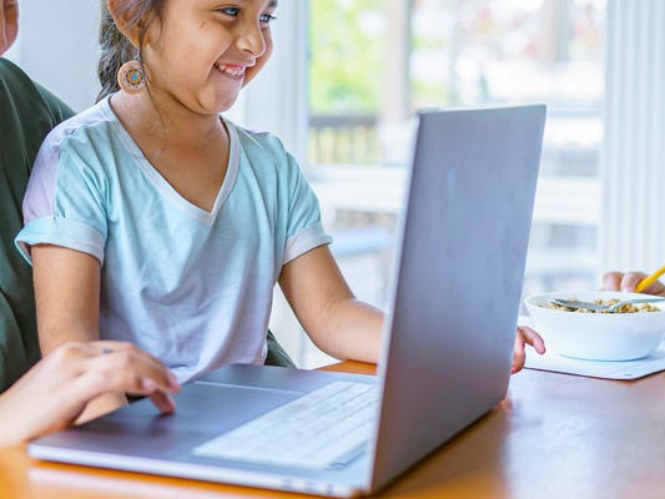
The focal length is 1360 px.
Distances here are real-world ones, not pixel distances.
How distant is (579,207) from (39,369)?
1.74m

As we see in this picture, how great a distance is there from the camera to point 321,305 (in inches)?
61.5

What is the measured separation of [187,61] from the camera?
4.92 feet

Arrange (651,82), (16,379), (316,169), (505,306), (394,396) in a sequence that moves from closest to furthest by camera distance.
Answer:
(394,396)
(505,306)
(16,379)
(651,82)
(316,169)

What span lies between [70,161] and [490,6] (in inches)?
60.2

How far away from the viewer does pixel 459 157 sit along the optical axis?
95cm

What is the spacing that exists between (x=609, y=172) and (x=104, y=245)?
4.42 ft

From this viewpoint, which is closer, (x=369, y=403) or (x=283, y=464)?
(x=283, y=464)

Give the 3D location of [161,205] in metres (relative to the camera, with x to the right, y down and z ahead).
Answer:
(-0.19, -0.05, 1.48)

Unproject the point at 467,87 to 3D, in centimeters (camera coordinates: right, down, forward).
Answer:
(28, -34, 285)

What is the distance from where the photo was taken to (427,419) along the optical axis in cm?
101

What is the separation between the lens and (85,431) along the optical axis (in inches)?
41.1

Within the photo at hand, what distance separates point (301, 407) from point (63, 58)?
182cm

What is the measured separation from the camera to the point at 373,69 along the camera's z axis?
2968 mm

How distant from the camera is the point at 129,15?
5.01 feet

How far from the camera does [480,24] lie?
2.80 m

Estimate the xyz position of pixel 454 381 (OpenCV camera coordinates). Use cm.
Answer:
(9, 10, 106)

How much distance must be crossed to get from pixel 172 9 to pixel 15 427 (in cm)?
62

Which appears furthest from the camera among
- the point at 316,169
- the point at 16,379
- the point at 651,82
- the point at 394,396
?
the point at 316,169

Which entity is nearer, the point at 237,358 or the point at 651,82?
the point at 237,358

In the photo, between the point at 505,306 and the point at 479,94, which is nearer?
the point at 505,306

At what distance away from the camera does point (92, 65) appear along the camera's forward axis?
113 inches

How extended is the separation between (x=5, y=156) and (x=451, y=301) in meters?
0.74
